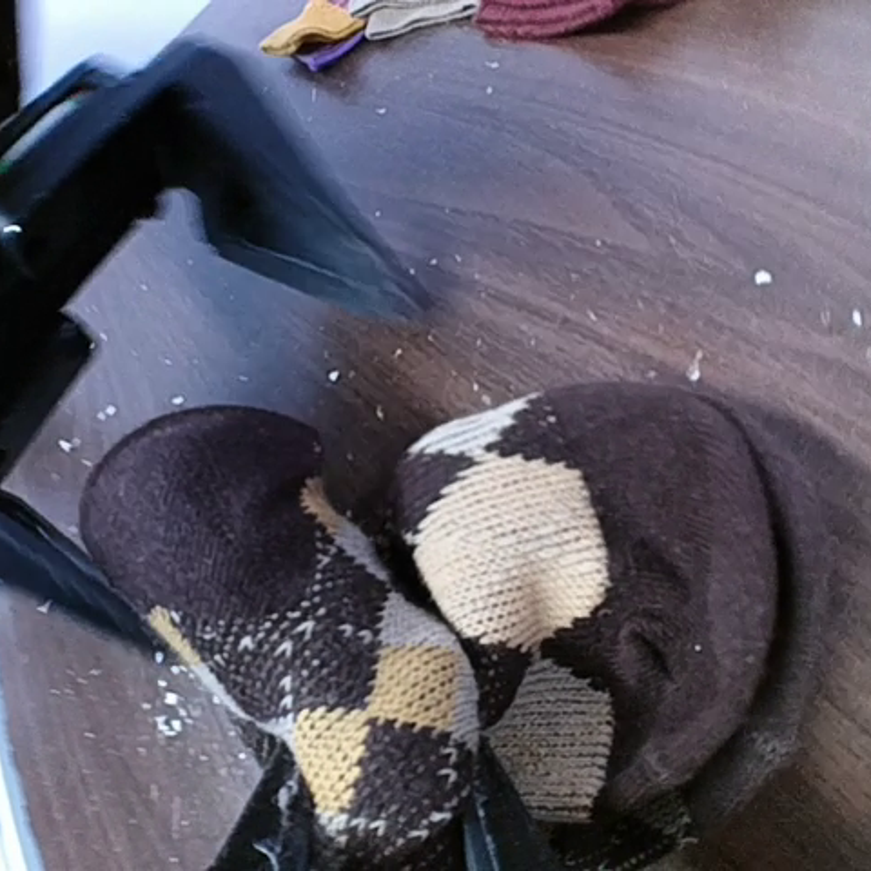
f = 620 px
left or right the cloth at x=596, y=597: right
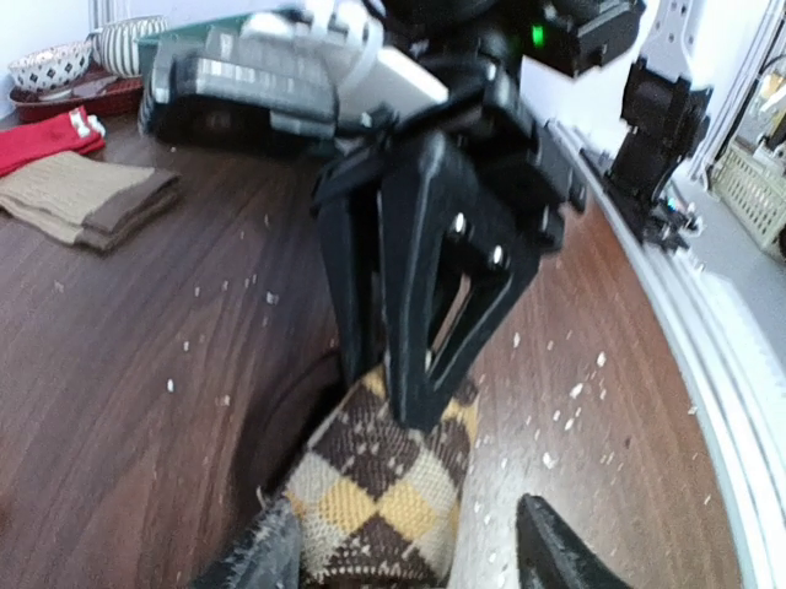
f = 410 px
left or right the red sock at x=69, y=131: left
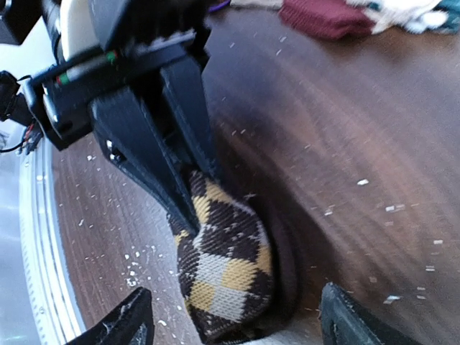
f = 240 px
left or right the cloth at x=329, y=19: right
